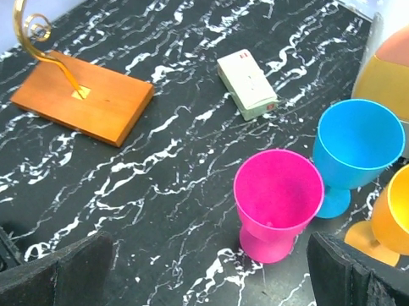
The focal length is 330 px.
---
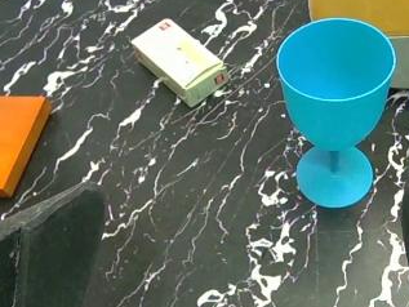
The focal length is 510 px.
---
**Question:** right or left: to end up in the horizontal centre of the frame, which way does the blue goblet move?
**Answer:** Left.

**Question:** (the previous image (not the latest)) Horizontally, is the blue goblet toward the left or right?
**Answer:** Right.

